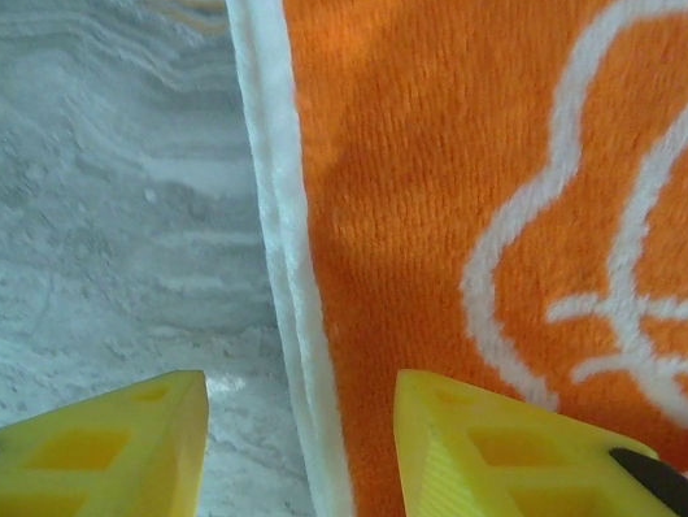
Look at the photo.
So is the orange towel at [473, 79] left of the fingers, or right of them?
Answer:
Right, that's it.
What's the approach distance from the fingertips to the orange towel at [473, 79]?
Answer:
The orange towel at [473, 79]: 29 millimetres.
